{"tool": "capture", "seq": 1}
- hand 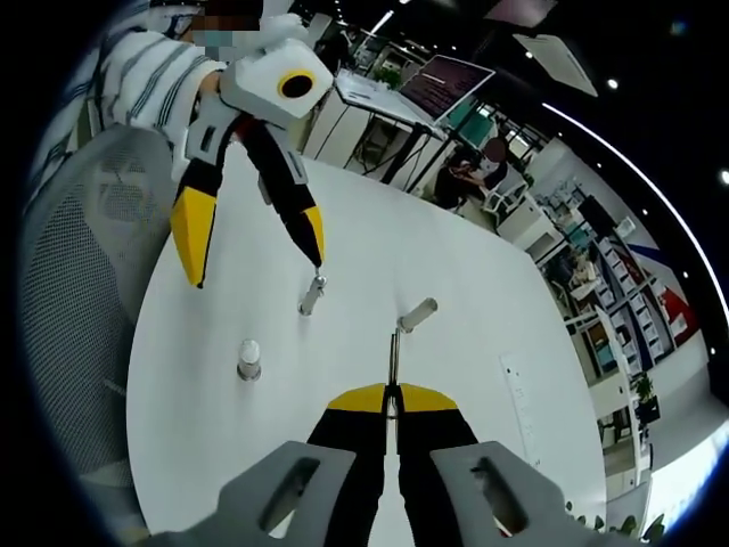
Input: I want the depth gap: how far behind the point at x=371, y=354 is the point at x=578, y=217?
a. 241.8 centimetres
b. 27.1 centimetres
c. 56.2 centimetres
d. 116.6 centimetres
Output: a.
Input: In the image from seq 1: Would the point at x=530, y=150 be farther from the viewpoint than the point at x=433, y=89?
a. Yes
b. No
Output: a.
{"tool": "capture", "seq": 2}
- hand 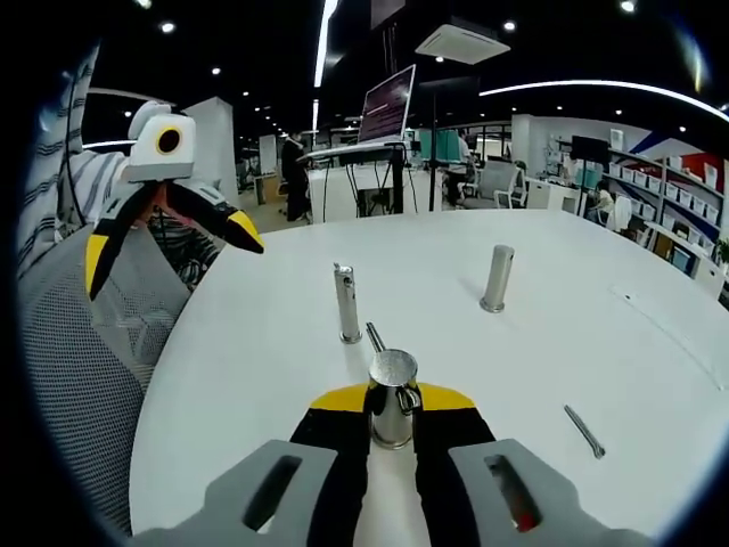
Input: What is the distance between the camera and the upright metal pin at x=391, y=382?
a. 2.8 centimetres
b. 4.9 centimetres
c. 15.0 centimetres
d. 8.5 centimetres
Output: d.
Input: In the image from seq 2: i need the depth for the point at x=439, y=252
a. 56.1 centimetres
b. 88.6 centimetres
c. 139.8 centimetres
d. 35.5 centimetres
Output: d.
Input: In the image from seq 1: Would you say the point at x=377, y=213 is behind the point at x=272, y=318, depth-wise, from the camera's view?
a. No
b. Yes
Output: b.
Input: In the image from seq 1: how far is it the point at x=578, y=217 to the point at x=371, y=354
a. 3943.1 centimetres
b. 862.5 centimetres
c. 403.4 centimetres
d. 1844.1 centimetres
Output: c.
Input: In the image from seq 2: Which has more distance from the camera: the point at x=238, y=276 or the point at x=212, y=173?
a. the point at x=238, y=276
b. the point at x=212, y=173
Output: b.
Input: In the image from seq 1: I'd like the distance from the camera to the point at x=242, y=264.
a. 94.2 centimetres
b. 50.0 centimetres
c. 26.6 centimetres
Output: c.
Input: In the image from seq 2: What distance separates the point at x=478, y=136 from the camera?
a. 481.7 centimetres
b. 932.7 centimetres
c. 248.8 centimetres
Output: a.
